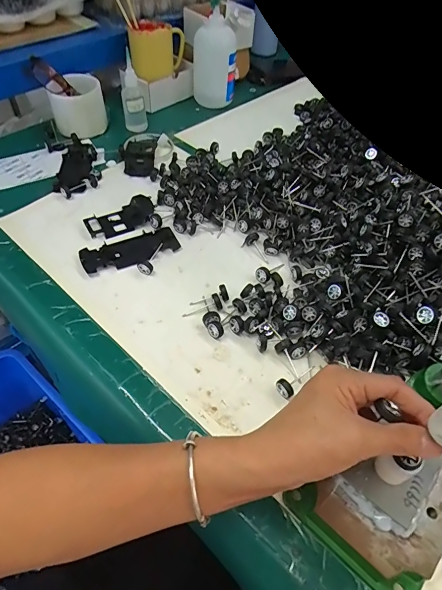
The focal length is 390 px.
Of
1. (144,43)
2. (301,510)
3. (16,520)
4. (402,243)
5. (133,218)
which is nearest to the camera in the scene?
(16,520)

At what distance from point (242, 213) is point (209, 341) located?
8.28 inches

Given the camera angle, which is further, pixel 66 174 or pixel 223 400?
pixel 66 174

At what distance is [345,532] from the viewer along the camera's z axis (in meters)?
0.296

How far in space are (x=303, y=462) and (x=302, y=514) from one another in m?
0.113

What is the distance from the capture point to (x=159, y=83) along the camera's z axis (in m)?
0.730

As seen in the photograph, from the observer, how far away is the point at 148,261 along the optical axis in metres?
0.487

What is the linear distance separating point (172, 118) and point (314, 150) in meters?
0.310

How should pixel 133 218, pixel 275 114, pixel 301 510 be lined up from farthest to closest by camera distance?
1. pixel 275 114
2. pixel 133 218
3. pixel 301 510

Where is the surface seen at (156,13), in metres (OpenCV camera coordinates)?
(-0.128, -0.551, 0.768)

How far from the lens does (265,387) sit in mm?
401

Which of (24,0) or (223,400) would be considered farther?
(24,0)

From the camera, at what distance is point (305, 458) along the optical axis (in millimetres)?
248

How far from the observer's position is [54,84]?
2.133ft

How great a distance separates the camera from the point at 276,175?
21.87 inches

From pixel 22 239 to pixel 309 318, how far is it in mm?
386

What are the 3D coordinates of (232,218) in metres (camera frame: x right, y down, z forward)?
(0.017, -0.109, 0.554)

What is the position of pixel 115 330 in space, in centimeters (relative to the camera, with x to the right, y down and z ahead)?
(-11.8, 3.9, 43.7)

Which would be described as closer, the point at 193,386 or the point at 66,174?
the point at 193,386

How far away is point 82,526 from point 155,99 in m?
0.717

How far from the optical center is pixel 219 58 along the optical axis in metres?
0.715

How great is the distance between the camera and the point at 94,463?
10.62 inches

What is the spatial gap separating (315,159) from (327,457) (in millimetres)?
490
